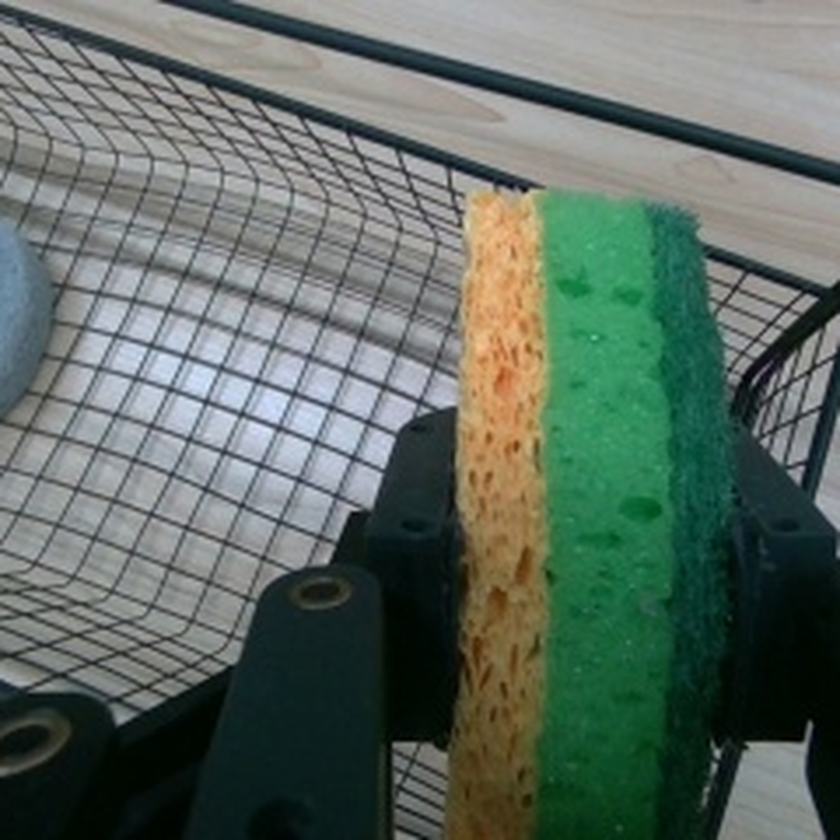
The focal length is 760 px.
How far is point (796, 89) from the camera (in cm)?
27.1
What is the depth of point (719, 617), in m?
0.078
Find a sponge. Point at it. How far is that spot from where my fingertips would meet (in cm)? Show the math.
Where the fingertips would meet: at (562, 477), depth ≈ 11.2 cm
Sponge: at (593, 421), depth ≈ 7.7 cm
Forward = object depth - fingertip depth = 7.7 - 11.2 = -3.5 cm
Right of the fingertips ≈ 0.0 cm
Down from the fingertips ≈ -0.8 cm
Distance = √(forward² + right² + down²) = √((-3.5)² + 0.0² + (-0.8)²) = 3.6 cm
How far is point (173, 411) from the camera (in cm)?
24.4
